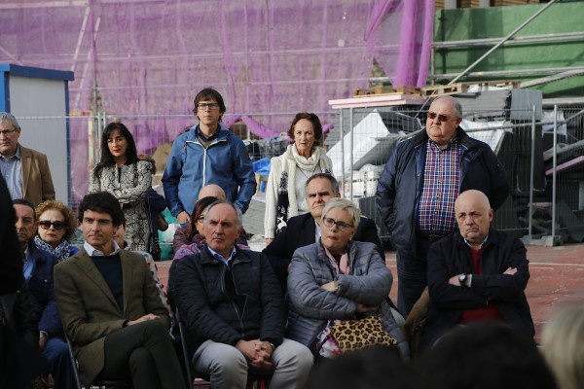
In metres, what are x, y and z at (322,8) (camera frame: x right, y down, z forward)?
(0.57, -3.45, 29.61)

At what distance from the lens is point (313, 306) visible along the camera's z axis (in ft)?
31.5

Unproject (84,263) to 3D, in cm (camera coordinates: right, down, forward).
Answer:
(-120, 40, 922)

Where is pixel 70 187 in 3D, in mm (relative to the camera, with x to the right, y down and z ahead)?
(-3050, -101, 22033)

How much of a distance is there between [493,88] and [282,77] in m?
4.12

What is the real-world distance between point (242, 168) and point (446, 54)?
20.2 m

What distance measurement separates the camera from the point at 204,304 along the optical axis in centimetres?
938

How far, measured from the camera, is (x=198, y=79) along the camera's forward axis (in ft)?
98.9

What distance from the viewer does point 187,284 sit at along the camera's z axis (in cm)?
946

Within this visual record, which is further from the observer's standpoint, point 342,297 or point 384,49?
point 384,49

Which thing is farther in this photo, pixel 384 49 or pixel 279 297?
pixel 384 49

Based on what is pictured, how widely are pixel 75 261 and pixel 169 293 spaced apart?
0.73 meters

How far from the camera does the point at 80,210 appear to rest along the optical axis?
382 inches

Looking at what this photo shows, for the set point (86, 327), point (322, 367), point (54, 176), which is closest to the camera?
point (322, 367)

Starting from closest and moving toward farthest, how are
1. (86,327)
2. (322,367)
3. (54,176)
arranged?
(322,367), (86,327), (54,176)

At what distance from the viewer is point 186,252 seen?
10.1 meters

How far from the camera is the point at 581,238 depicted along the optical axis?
79.2 ft

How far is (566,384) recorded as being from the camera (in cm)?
365

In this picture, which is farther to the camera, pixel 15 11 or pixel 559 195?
pixel 15 11

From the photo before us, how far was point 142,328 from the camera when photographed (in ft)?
28.9

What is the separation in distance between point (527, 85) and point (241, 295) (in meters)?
21.5

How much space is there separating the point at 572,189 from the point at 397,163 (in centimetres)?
1384

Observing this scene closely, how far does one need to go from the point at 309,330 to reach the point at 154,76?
21025mm
